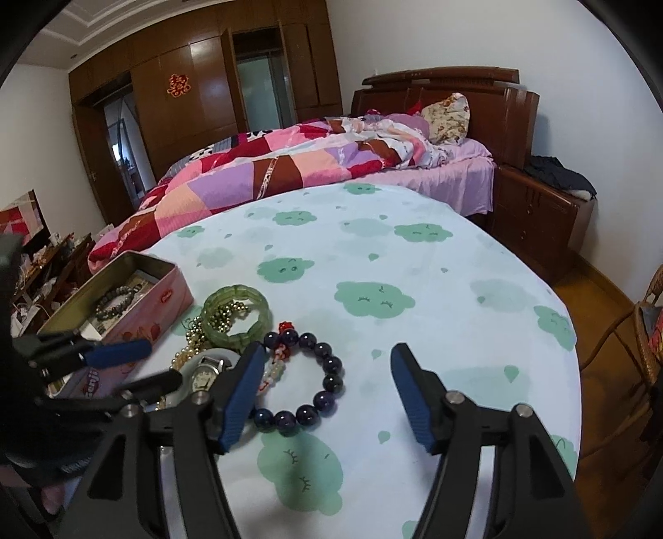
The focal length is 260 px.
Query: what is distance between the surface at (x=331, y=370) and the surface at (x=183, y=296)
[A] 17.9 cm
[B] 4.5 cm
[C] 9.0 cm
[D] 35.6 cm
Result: A
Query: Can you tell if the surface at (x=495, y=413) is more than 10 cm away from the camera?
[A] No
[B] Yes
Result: A
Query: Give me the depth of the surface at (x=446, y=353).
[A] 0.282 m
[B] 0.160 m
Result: B
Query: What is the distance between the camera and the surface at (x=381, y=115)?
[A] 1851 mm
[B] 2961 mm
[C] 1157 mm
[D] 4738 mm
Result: A
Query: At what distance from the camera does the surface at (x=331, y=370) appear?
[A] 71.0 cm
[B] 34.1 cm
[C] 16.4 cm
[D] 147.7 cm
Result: C
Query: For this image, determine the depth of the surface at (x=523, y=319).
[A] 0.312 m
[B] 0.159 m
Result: B
